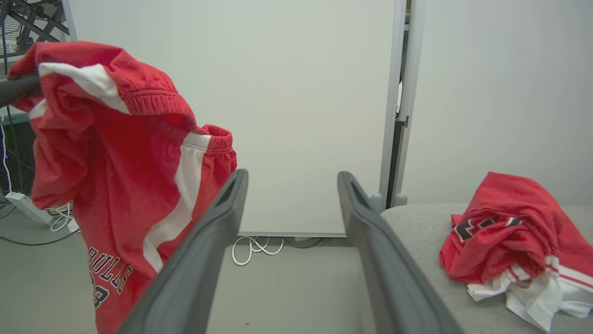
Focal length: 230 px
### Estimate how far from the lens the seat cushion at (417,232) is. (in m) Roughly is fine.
Looks like 0.41 m.

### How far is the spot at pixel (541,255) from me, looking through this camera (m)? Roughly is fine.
0.21 m, roughly.

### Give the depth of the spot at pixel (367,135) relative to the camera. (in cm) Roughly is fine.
The camera is 71 cm from the spot at pixel (367,135).

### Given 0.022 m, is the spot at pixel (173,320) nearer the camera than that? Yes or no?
no

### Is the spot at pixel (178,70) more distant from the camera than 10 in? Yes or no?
yes

